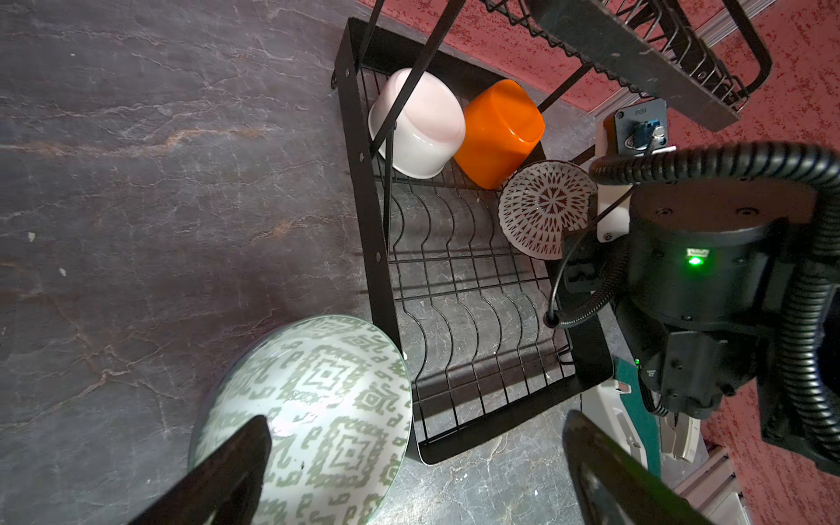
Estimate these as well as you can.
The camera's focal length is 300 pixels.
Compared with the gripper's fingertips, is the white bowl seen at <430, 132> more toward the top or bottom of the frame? top
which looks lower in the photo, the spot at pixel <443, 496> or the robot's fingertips the spot at pixel <443, 496>
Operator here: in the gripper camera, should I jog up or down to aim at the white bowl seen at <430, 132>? up
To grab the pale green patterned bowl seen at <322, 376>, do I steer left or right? left
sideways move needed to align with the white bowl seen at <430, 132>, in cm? right by 1.8
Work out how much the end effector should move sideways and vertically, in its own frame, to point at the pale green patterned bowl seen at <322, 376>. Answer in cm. left by 5.6; down by 5.3
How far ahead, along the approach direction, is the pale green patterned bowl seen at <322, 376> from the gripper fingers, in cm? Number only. 7.2
